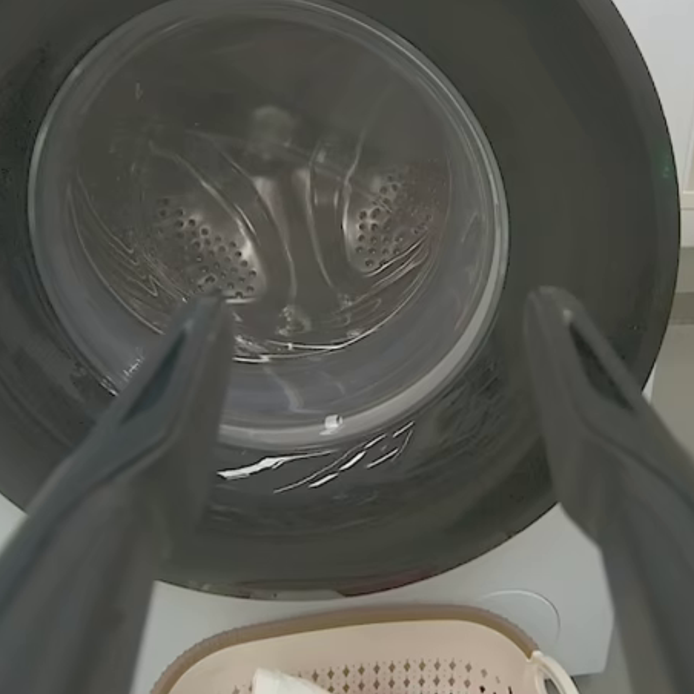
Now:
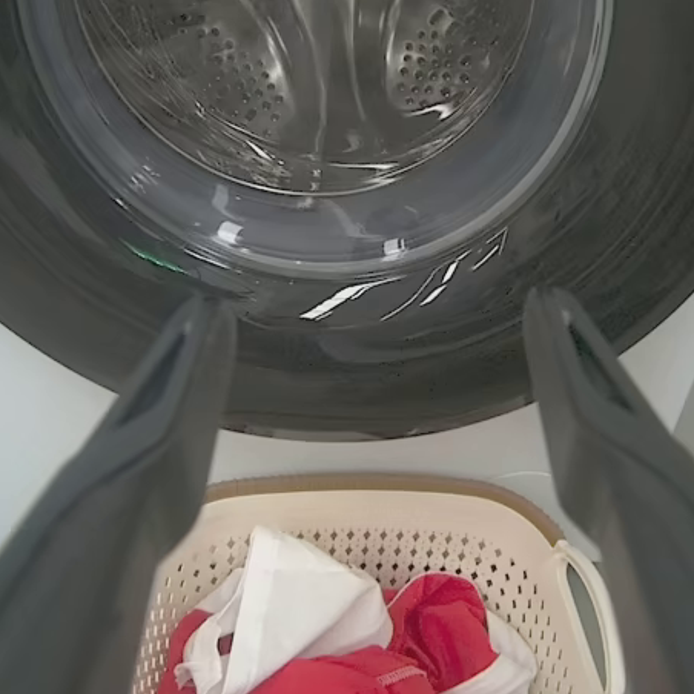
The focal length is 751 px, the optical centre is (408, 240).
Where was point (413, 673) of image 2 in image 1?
out of view
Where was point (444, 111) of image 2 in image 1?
[384, 281]
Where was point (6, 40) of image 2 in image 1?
[21, 266]
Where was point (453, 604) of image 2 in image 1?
out of view
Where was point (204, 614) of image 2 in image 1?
out of view
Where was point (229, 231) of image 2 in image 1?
hidden
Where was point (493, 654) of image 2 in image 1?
out of view
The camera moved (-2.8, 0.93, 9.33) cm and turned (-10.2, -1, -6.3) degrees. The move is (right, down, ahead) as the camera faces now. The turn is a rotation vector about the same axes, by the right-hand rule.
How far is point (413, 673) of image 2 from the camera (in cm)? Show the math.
Same point in image 1: out of view, so can't triangulate
Depth by eye: about 44.5 cm
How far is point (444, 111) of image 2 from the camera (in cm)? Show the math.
Same point in image 1: (384, 281)
Lens distortion: small
With the camera's turn undone = (384, 281) rotated by (10.2, 1, 6.3) degrees = (400, 145)
Shift in x = 400 - 444 = -44 px
Pixels from centre = 400 - 408 = -8 px
Depth = (focal length * move right - pixels from centre * move ahead) / shift = (751 * (-2.8) - (-8) * 9.33) / (-44) = (-2102.8 - (-74.64)) / (-44) = -2028.16 / (-44) = 46.1 cm
